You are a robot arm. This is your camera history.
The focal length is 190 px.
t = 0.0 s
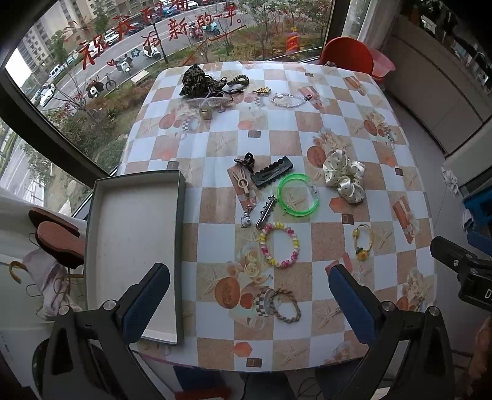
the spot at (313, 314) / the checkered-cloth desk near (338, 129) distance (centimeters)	39
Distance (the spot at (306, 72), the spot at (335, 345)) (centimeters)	69
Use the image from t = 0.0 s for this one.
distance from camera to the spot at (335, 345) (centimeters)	24
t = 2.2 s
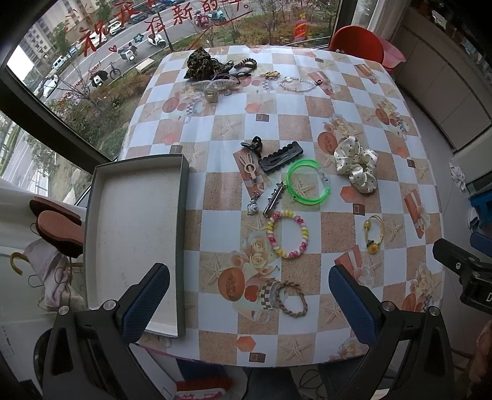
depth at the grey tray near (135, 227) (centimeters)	29
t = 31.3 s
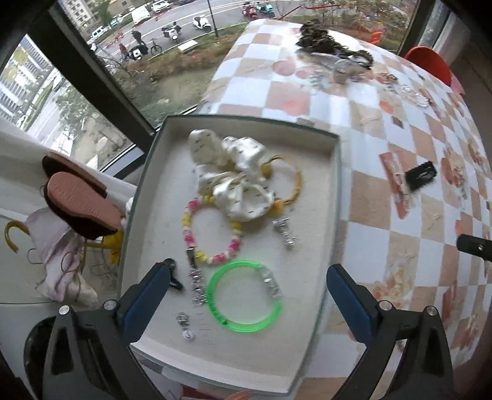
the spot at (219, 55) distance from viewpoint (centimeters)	121
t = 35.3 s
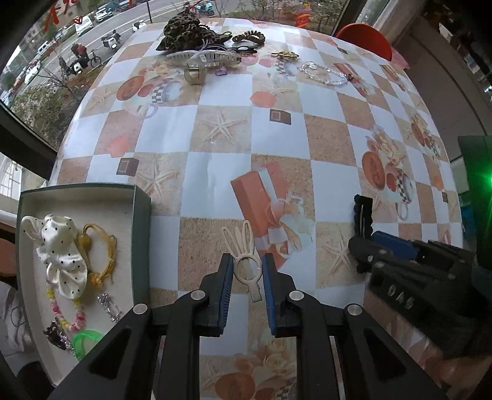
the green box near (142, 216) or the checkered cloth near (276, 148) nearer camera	green box
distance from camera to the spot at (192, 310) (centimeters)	6
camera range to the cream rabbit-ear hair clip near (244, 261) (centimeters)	16
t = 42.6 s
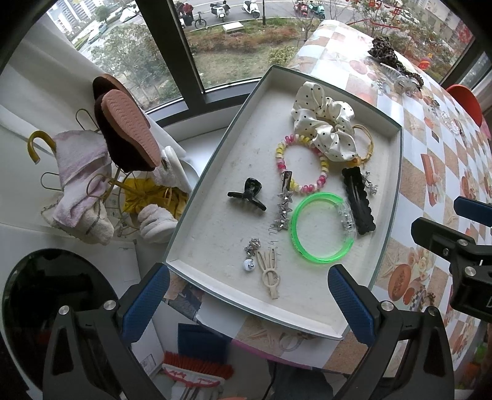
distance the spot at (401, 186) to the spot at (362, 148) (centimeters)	8
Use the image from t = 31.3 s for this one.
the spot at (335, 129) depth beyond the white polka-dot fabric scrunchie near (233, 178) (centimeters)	4
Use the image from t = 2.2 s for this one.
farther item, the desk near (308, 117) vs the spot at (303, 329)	desk near (308, 117)
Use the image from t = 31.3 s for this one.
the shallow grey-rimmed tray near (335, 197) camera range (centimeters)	18
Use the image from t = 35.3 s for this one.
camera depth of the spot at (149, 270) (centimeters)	15
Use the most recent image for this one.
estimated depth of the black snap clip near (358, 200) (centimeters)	20
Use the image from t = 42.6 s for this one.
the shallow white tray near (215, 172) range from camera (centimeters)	21
